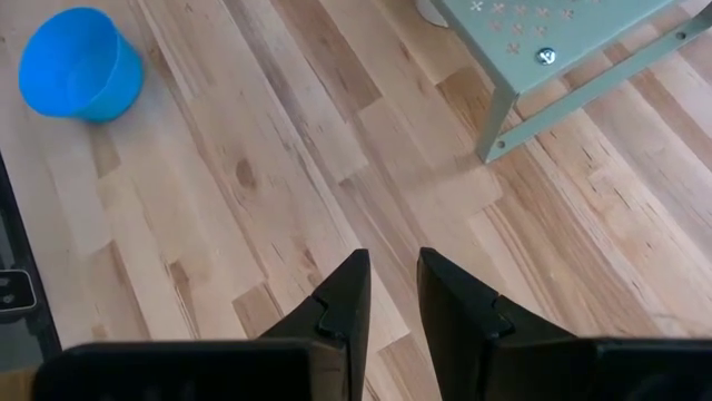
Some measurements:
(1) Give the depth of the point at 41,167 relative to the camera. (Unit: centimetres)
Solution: Its depth is about 40.7 cm.
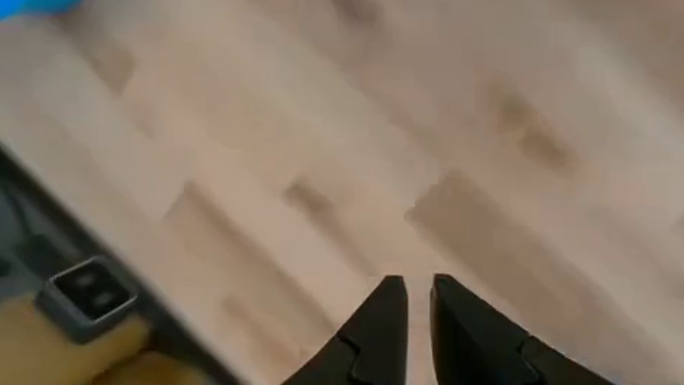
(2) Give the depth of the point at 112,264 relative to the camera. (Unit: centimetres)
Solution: Its depth is about 35.6 cm.
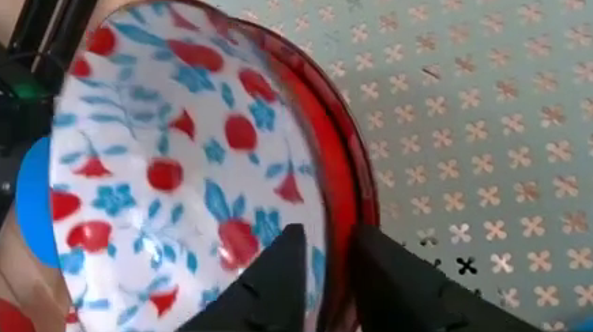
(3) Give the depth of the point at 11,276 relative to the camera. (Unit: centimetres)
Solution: Its depth is about 49.7 cm.
